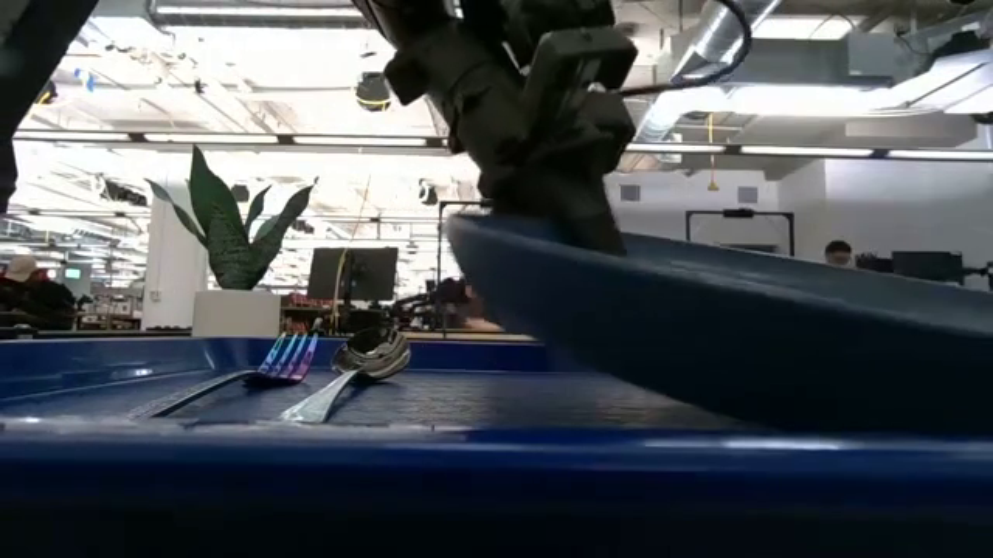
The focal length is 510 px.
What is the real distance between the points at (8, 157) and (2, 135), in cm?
1.7
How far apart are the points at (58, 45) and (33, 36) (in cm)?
1.8
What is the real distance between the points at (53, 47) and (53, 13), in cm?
2.5
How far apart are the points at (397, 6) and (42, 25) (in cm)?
27.6
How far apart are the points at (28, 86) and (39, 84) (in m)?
0.008
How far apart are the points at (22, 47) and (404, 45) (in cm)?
27.9
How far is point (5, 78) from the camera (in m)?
0.370
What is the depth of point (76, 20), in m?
0.393
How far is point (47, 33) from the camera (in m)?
0.380
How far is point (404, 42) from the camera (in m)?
0.371
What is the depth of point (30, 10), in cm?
36.3
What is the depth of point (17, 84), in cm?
37.9
